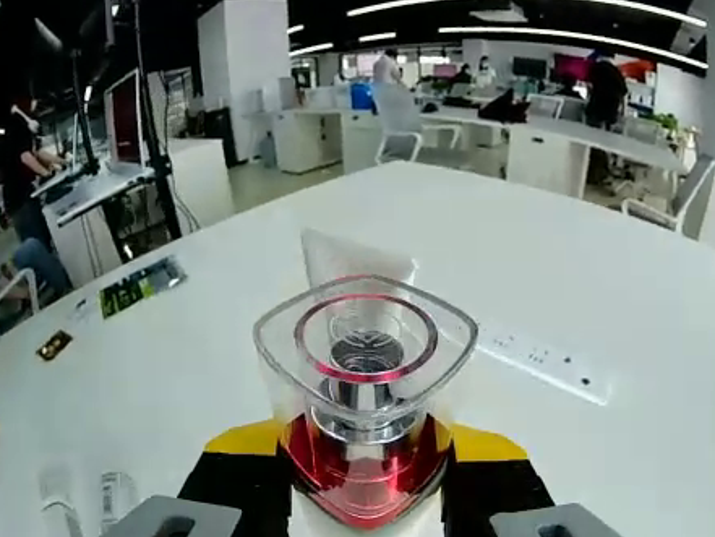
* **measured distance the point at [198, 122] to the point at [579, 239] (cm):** 508
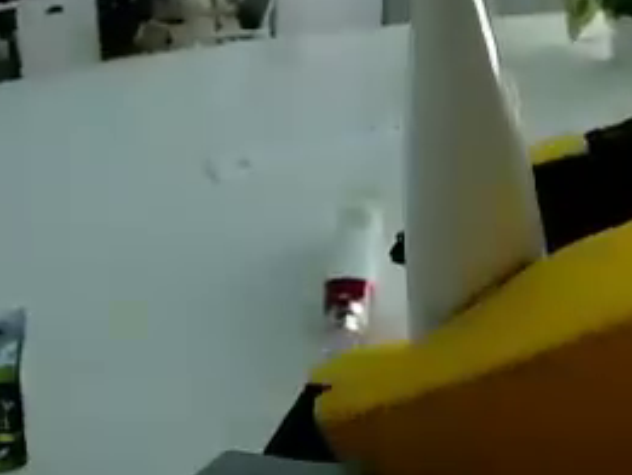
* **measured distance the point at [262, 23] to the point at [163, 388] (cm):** 188
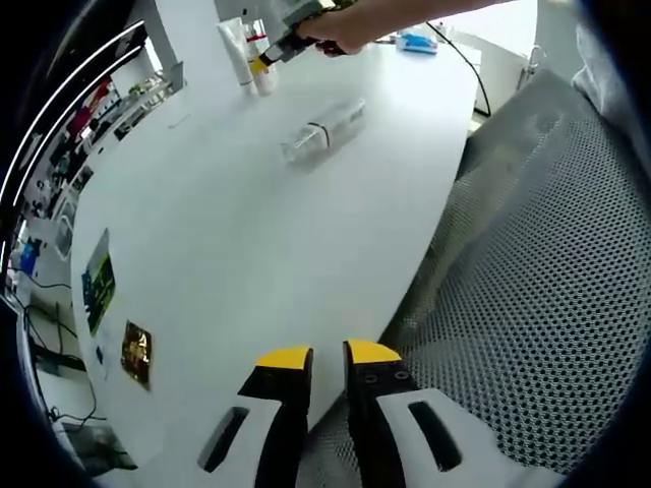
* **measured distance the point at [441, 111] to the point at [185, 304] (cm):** 40
